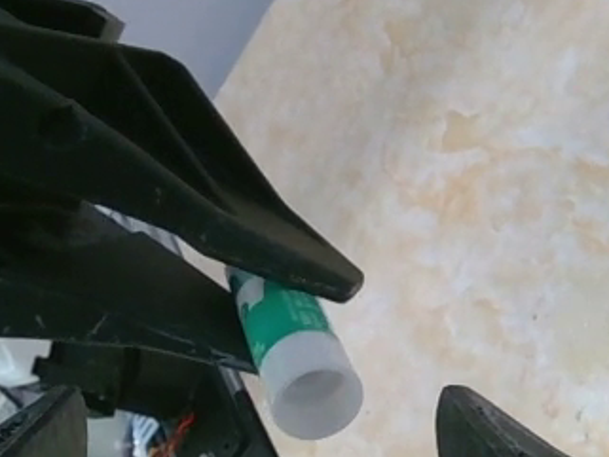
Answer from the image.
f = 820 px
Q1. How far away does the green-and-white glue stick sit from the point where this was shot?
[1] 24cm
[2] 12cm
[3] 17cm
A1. [3]

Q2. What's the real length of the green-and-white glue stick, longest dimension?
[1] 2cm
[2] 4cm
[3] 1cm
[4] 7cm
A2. [2]

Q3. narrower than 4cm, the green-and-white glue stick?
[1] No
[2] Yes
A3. [2]

